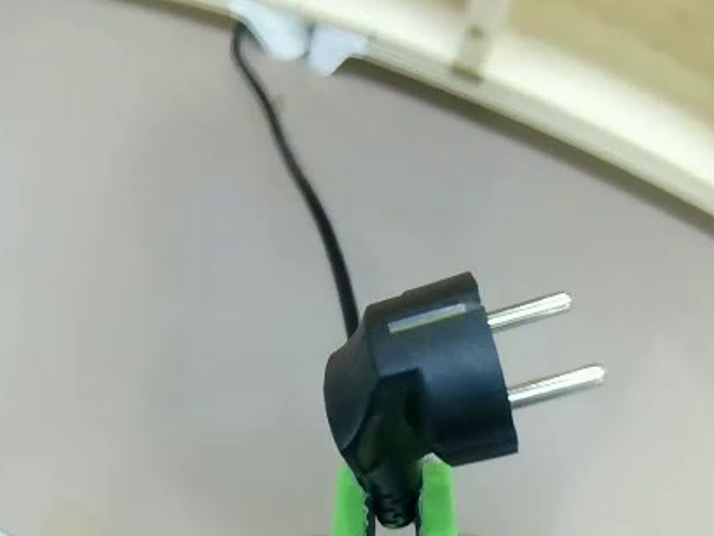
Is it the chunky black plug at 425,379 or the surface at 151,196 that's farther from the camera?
the surface at 151,196
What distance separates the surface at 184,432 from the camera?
It's roughly 15.3 in from the lens.
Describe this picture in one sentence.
Green gripper fingers hold a black two-pin power plug with its cable running up to a pale curved edge, against a plain greyish surface.
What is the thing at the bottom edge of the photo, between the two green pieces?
The lower end of the black plug.
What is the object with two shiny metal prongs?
It is an electrical power plug.
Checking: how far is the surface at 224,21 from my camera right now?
Its depth is about 17.9 in.
